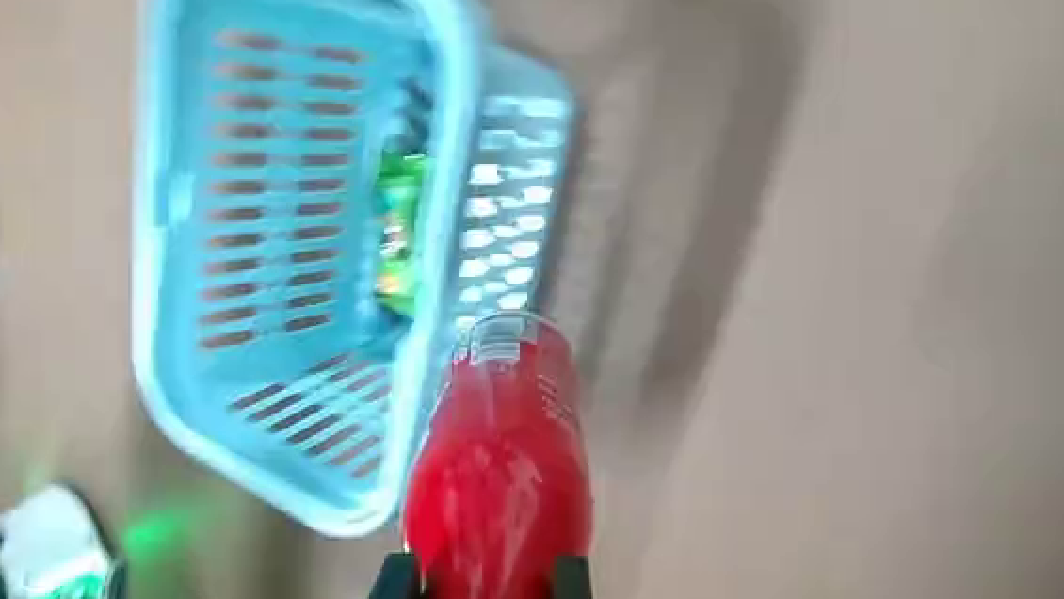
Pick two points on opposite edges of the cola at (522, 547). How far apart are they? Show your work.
Actual span ≈ 4.4 cm
Edges: (405, 546), (588, 549)
Apparent span = √((588 − 405)² + (549 − 546)²) = 183 px
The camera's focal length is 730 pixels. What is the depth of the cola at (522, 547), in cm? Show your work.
Depth = focal length × actual span ÷ apparent span = 730 × 4.4 ÷ 183 = 17.6 cm
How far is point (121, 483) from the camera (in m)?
0.89
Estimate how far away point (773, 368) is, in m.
0.47
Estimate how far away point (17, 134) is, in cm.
84.1
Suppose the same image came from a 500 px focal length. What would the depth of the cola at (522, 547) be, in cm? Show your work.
Depth = focal length × actual span ÷ apparent span = 500 × 4.4 ÷ 183 = 12.0 cm
